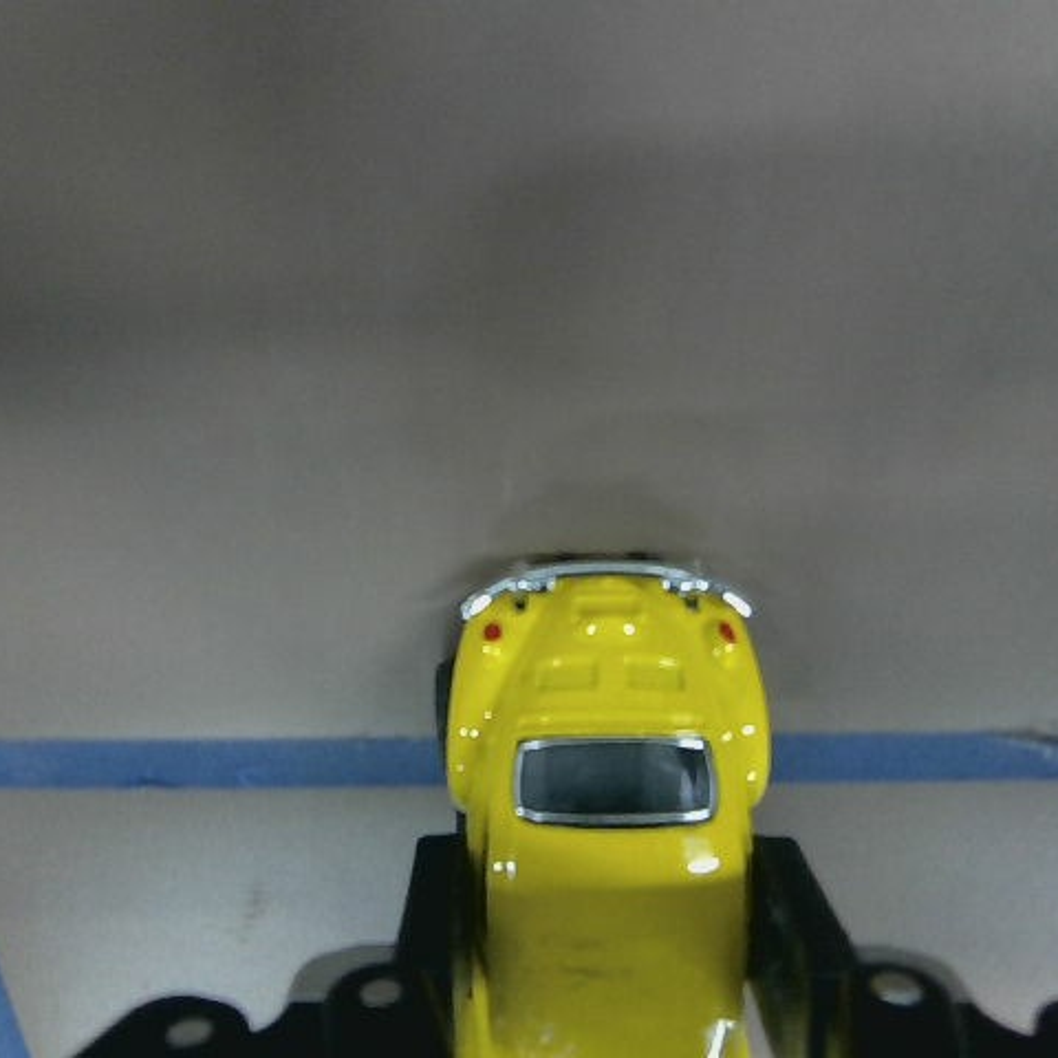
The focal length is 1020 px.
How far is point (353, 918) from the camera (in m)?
0.196
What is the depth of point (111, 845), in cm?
18.8
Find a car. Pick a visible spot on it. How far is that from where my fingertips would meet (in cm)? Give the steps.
Where the fingertips would meet: at (602, 898), depth ≈ 16.0 cm
Car: at (602, 710), depth ≈ 13.4 cm
Forward = object depth - fingertip depth = 13.4 - 16.0 = -2.6 cm
Right of the fingertips ≈ -0.2 cm
Down from the fingertips ≈ -3.4 cm
Distance = √(forward² + right² + down²) = √((-2.6)² + (-0.2)² + (-3.4)²) = 4.3 cm
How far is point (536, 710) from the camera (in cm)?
13.5
